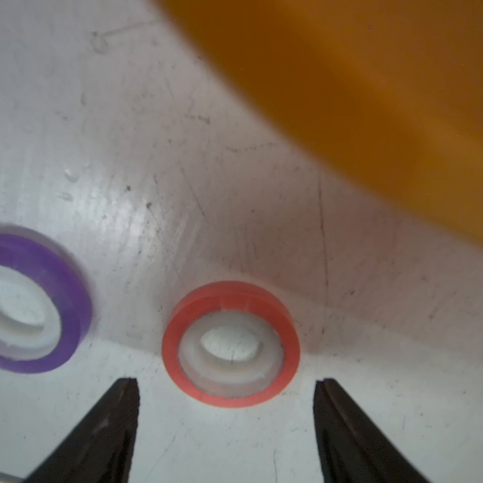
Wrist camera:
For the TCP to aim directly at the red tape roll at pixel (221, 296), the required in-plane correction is one centimetre to the left and three centimetres up.
